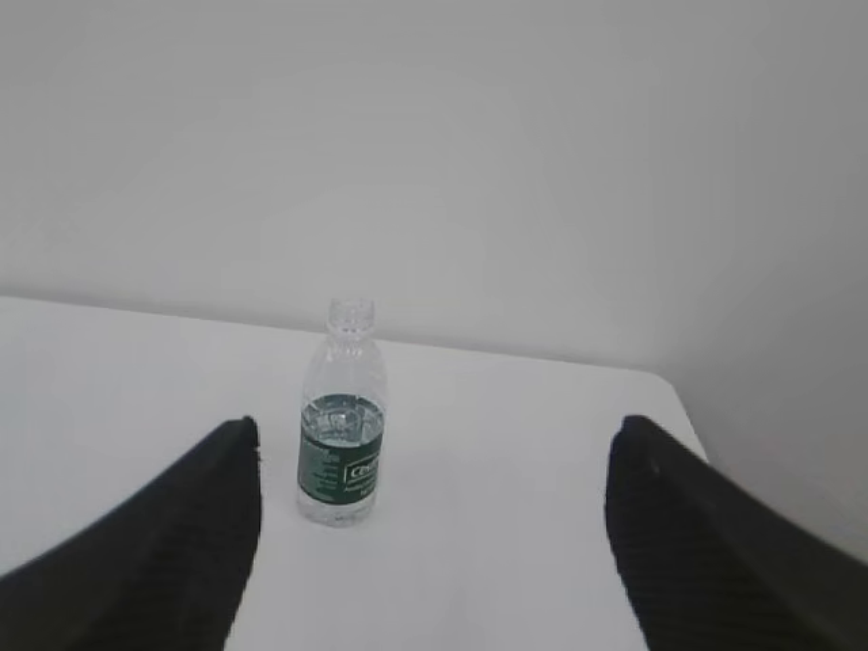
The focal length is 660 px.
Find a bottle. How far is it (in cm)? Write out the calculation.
Pixel: (345, 380)
Edge pixels: (301, 410), (384, 415)
Span in the image = sqrt((384 - 301)^2 + (415 - 410)^2) = 83 px
True span: about 5.7 cm
Depth = focal length * true span / span in the image = 660 * 5.7 / 83 = 45.3 cm
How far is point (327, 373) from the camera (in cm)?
44.6
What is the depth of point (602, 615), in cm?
45.2
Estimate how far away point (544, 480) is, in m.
0.560
